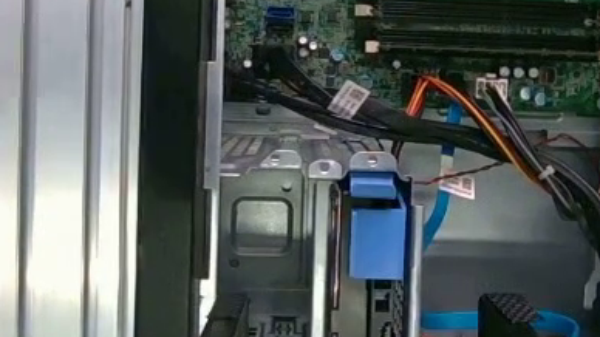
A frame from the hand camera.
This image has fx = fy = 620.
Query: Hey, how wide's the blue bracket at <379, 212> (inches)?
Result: 0.8 in
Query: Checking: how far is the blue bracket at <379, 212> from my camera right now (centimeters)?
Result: 22.9 cm
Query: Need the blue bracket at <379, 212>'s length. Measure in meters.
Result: 0.040 m
